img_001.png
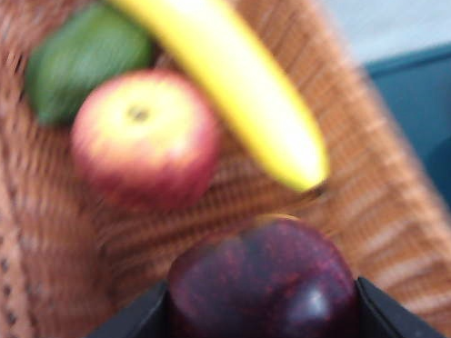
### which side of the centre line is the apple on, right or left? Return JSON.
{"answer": "left"}

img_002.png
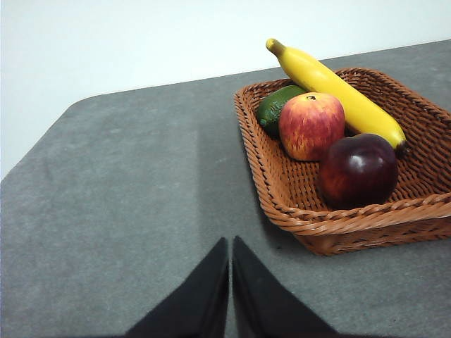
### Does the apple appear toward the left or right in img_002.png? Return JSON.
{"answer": "right"}

